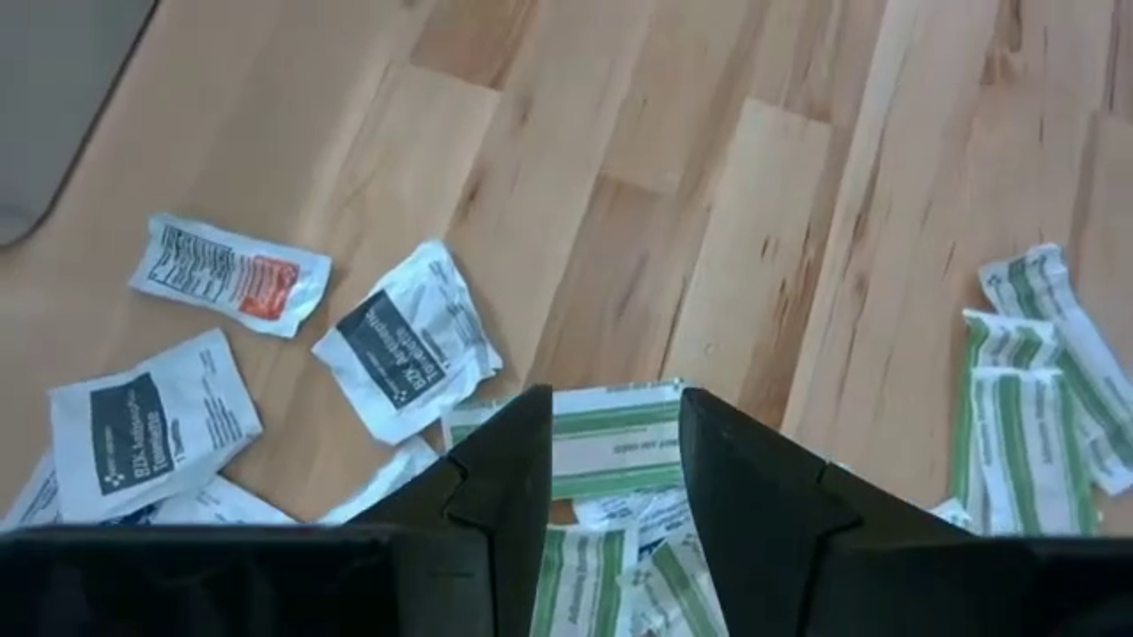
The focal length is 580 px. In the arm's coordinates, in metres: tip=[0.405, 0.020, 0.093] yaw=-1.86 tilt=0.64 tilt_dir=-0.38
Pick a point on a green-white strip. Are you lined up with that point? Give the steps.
Green-white strip: at (611, 445)
Going straight down, the gripper lands at: (587, 454)
Offset right in the image: about 0.008 m
Offset up in the image: about 0.004 m
Image right, in the arm's axes = (cos(yaw), sin(yaw)) = (cos(-1.86), sin(-1.86)) = (-0.285, -0.958)
Image up, in the arm's axes = (-sin(yaw), cos(yaw)) = (0.958, -0.285)
Move = offset right * image right + offset up * image up = 0.008 * (-0.285, -0.958) + 0.004 * (0.958, -0.285) = (0.002, -0.009) m
Goal = tip + move = (0.405, 0.020) + (0.002, -0.009) = (0.407, 0.011) m
Length of the move = sqrt(0.002^2 + (-0.009)^2) = 0.009 m
Lined up (within 0.02 m)? 0.009 < 0.02, so yes
